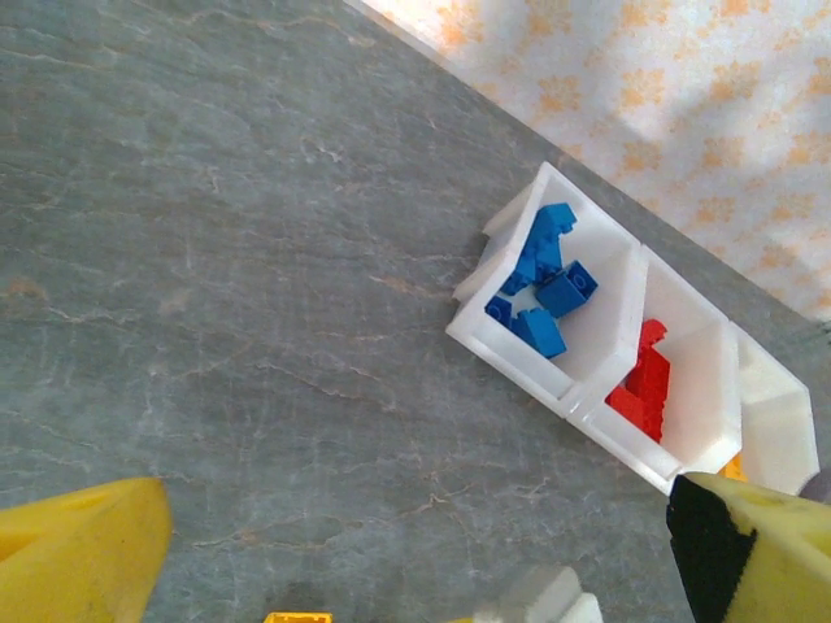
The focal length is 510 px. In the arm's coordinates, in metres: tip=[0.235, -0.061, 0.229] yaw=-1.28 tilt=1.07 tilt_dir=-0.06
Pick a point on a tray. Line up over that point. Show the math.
Tray: pixel (520, 370)
Where the gripper would land: (193, 563)
Offset right in the image ≈ 0.201 m
Offset up in the image ≈ 0.135 m
Image right, in the arm's axes = (cos(yaw), sin(yaw)) = (cos(-1.28), sin(-1.28)) = (0.287, -0.958)
Image up, in the arm's axes = (-sin(yaw), cos(yaw)) = (0.958, 0.287)
Move = offset right × image right + offset up × image up = 0.201 × (0.287, -0.958) + 0.135 × (0.958, 0.287) = (0.187, -0.154) m
Target = tip + move = (0.235, -0.061) + (0.187, -0.154) = (0.422, -0.215) m
Distance to move = √(0.187² + (-0.154)²) = 0.242 m
Lined up before the move (within 0.02 m)? 0.242 ≥ 0.02, so no
